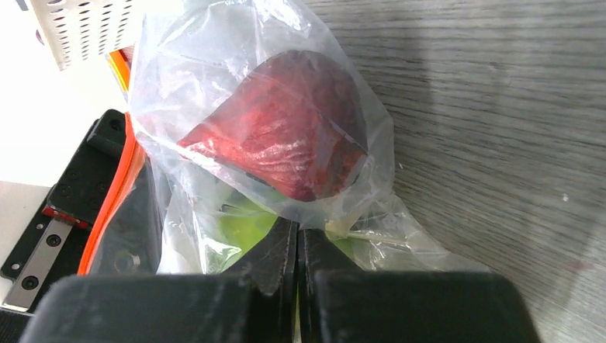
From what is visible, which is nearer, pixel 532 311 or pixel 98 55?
pixel 532 311

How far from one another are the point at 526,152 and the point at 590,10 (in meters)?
0.038

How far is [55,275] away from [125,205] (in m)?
0.046

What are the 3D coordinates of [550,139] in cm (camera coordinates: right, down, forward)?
(6.6, -0.9, 8.8)

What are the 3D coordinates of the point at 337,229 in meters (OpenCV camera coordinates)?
(0.013, 0.022, 0.129)

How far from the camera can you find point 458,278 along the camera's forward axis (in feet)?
0.112

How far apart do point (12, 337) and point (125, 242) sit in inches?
2.25

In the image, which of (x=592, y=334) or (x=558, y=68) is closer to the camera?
(x=558, y=68)

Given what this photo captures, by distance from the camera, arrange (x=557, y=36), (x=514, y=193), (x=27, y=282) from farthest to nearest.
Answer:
(x=27, y=282) > (x=514, y=193) > (x=557, y=36)

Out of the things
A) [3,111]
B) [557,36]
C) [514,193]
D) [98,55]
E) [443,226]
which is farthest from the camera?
[3,111]

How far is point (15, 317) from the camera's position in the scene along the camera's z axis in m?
0.124

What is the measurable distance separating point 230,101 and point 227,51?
25 millimetres

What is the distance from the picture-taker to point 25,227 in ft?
0.552

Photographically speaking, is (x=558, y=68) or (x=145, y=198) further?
(x=145, y=198)

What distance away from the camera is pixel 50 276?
161 mm

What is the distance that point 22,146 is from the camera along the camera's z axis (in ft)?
2.114

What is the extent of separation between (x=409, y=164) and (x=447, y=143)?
21 millimetres

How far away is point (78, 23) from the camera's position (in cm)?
23.5

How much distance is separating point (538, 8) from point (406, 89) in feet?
0.150

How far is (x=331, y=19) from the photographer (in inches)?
5.14

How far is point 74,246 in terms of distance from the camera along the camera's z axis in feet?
0.562

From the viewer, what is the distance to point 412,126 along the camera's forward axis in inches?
4.87

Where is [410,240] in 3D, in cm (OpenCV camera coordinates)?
(4.7, 3.0, 14.5)
